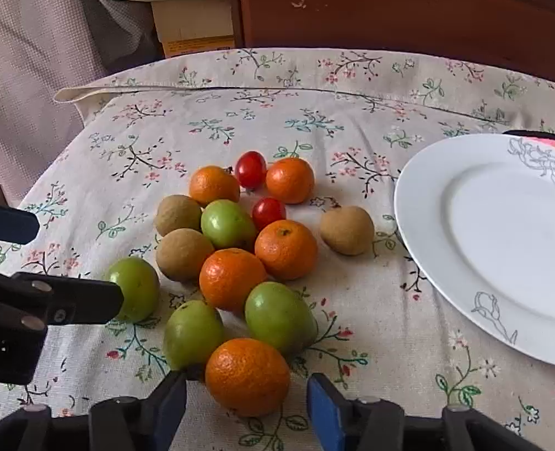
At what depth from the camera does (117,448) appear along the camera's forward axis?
0.065 m

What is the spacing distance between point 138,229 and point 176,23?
412mm

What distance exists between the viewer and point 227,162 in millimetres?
295

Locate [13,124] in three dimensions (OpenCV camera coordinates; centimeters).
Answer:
(-39.0, -16.7, 51.5)

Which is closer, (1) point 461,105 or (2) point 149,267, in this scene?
(2) point 149,267

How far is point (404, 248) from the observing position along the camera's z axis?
0.226m

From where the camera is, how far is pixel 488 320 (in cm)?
17.2

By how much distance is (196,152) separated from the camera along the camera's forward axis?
307 mm

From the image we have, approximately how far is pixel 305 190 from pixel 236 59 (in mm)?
220

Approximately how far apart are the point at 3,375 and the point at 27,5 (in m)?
0.551

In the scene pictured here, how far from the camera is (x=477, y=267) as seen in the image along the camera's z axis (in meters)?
0.208

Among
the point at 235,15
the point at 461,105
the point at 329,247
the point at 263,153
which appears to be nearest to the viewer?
the point at 329,247

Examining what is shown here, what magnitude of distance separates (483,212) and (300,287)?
0.132 meters

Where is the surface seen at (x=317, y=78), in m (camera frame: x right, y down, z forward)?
(0.040, -0.145, 0.385)

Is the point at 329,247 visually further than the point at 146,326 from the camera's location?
Yes

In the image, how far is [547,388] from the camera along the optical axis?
156 millimetres

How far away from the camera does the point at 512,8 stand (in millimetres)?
331
